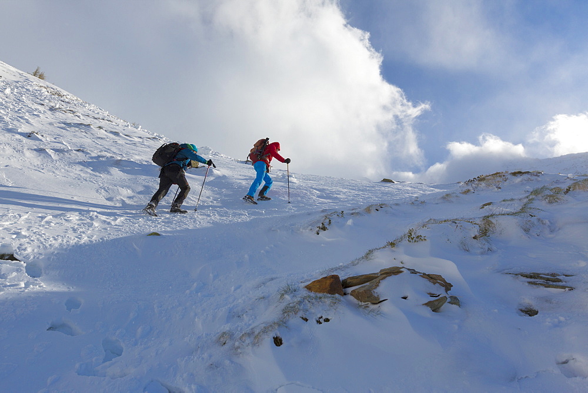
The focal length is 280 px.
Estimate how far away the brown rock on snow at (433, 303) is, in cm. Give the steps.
Edges: (423, 305), (446, 296)
Actual size: about 22.6 cm
Apparent size = sqrt((446 - 423)^2 + (305 - 296)^2) = 25 px
Distance = focal length * actual size / apparent size = 280 * 22.6 / 25 = 253.1 cm
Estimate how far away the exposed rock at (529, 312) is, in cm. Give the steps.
Edges: (519, 308), (537, 314)
Actual size: about 17.0 cm
Apparent size = sqrt((537 - 519)^2 + (314 - 308)^2) = 19 px
Distance = focal length * actual size / apparent size = 280 * 17.0 / 19 = 250.5 cm
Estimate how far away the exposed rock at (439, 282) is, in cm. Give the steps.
Edges: (423, 273), (450, 290)
Actual size: about 33.1 cm
Apparent size = sqrt((450 - 423)^2 + (290 - 273)^2) = 32 px
Distance = focal length * actual size / apparent size = 280 * 33.1 / 32 = 289.6 cm
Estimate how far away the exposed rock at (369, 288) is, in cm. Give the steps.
Edges: (350, 294), (387, 275)
Actual size: about 40.5 cm
Apparent size = sqrt((387 - 350)^2 + (294 - 275)^2) = 42 px
Distance = focal length * actual size / apparent size = 280 * 40.5 / 42 = 270.0 cm
